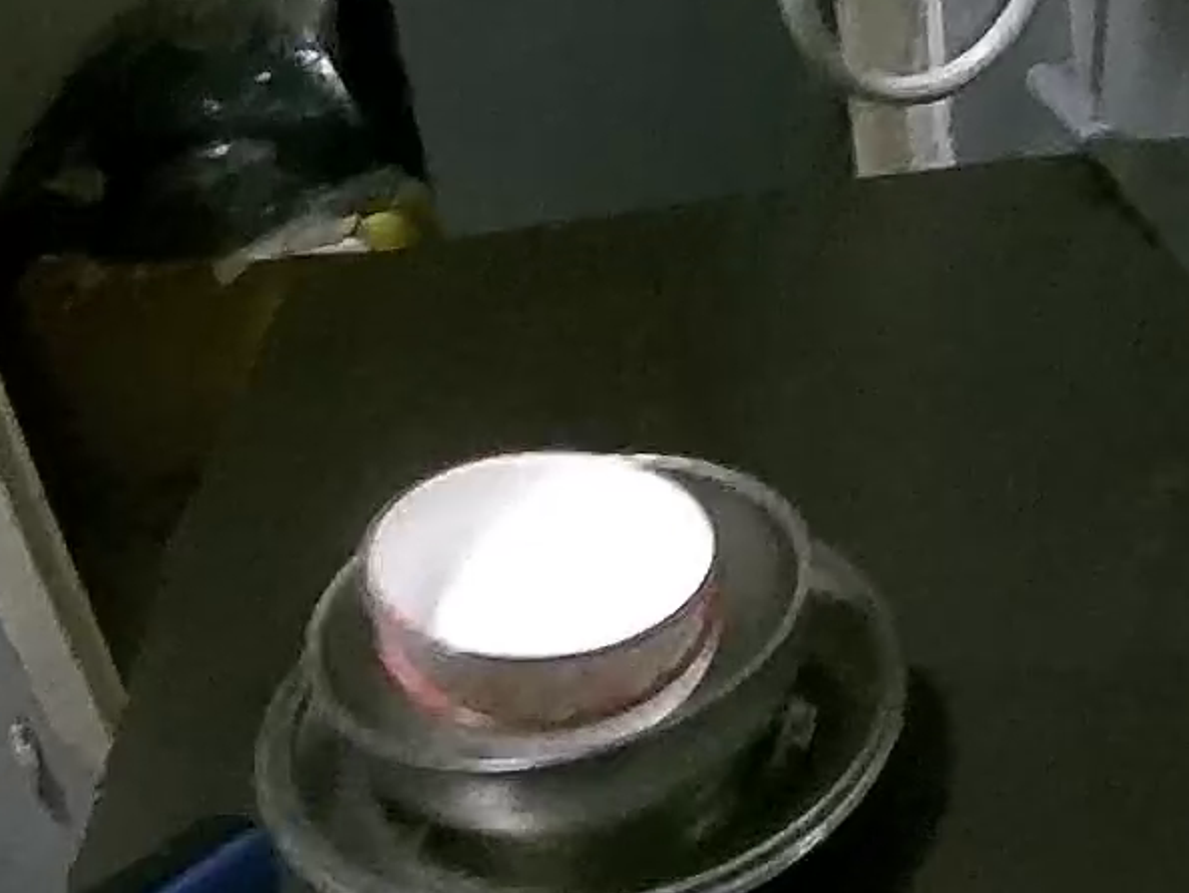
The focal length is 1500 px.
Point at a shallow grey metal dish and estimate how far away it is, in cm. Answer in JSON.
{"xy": [452, 885], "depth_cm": 32.8}
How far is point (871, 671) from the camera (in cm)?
37.6
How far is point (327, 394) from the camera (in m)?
0.615
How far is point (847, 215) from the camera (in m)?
0.711
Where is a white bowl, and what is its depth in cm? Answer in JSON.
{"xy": [540, 586], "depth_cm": 35.1}
